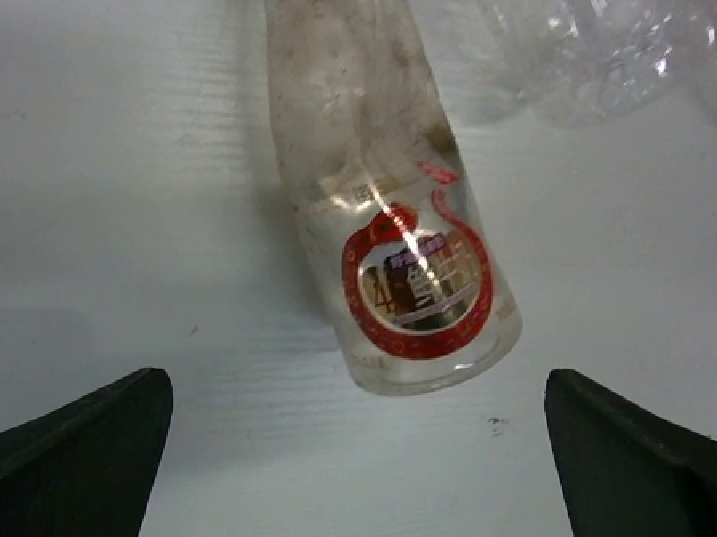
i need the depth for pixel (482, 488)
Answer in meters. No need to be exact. 0.25
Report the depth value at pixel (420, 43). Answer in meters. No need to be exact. 0.19
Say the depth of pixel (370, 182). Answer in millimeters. 160
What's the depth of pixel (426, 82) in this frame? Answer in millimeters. 188
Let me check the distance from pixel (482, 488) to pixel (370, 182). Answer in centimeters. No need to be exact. 16
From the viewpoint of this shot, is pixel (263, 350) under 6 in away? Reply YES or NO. NO
